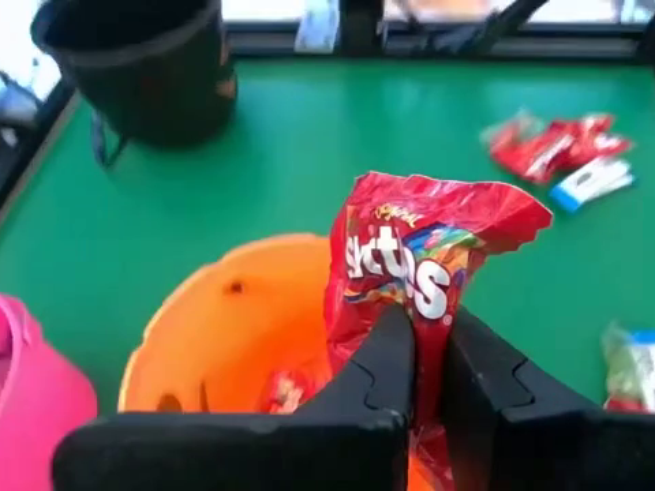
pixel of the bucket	(280,389)
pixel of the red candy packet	(420,253)
